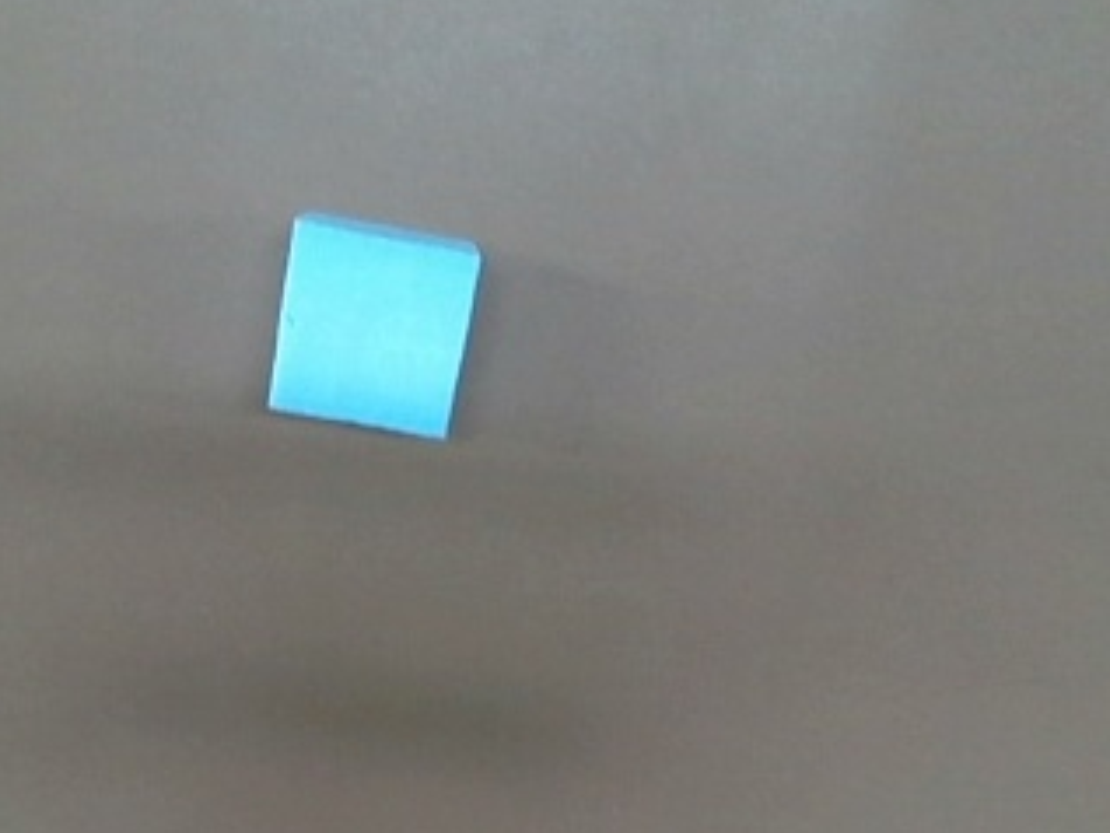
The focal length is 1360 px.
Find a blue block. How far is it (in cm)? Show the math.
Location: (372, 327)
Endpoints: (357, 422), (389, 228)
Apparent size = sqrt((389 - 357)^2 + (422 - 228)^2) = 197 px
True size: about 6.4 cm
Depth = focal length * true size / apparent size = 1360 * 6.4 / 197 = 44.2 cm
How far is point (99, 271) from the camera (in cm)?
47.3
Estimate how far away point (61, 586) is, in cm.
50.9
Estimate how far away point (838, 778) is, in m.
0.536
